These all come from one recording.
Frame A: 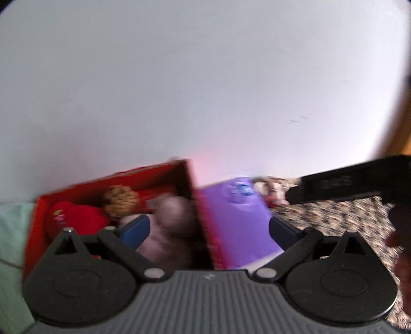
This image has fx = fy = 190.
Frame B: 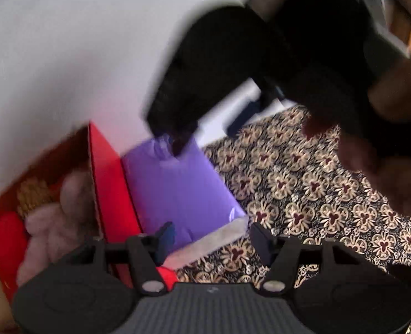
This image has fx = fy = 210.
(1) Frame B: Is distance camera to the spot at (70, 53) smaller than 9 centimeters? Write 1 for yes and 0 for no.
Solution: 0
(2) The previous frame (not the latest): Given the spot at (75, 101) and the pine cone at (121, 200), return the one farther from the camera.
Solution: pine cone at (121, 200)
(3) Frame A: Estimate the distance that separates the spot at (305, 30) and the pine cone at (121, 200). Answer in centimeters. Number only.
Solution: 39.2
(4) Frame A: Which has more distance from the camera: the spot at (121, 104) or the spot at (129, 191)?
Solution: spot at (129, 191)
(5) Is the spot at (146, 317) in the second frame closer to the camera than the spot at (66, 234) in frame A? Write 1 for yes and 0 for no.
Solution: 1
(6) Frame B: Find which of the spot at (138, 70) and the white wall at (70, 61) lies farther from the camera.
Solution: spot at (138, 70)
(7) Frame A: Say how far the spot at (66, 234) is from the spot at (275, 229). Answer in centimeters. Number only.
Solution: 12.9
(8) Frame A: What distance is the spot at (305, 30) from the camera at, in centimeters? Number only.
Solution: 19.9
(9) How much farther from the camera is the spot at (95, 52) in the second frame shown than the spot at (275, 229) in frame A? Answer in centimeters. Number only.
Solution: 5.3
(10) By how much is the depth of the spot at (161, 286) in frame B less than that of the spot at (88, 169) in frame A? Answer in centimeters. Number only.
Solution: 22.7
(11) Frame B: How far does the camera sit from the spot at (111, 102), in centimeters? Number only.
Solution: 22.5
